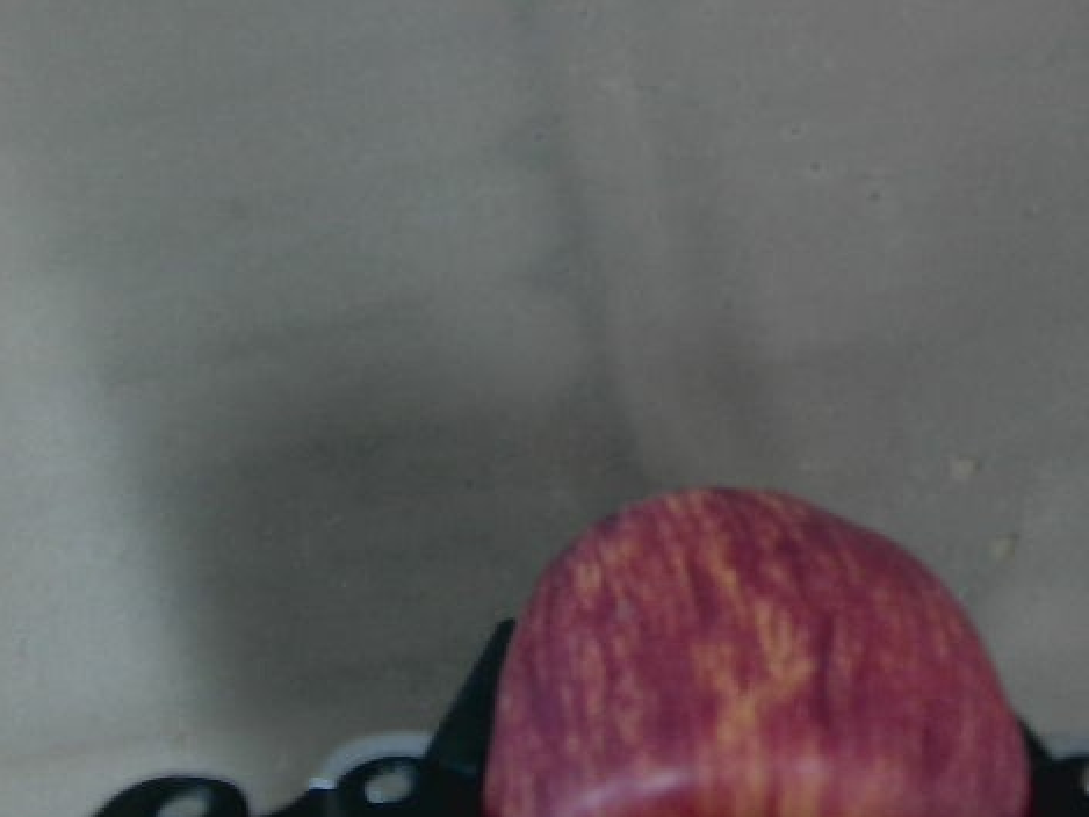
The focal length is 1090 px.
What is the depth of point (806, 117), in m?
0.148
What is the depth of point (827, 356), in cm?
15.4
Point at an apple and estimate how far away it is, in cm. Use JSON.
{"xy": [748, 697], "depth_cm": 10.0}
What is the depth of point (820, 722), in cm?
9.9
